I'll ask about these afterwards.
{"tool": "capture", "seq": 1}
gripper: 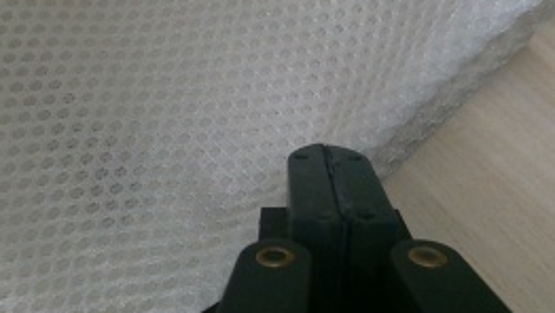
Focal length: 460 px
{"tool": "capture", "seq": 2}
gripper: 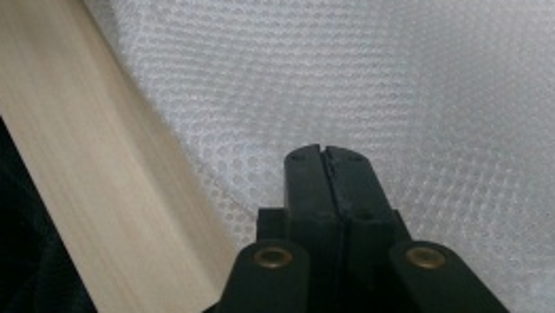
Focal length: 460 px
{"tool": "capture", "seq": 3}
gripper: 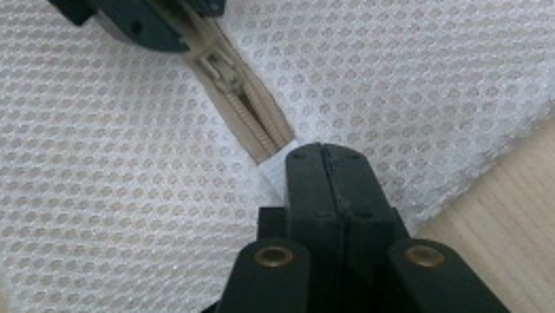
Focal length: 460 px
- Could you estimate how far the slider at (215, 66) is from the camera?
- 118 mm.
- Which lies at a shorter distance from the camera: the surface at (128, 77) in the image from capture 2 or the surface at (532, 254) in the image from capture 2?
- The surface at (532, 254) in the image from capture 2.
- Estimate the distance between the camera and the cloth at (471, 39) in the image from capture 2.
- 173 mm.
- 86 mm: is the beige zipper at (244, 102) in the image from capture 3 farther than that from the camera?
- Yes.
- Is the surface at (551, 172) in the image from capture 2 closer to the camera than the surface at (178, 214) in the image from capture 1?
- No.
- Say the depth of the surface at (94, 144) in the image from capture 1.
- 102 mm.
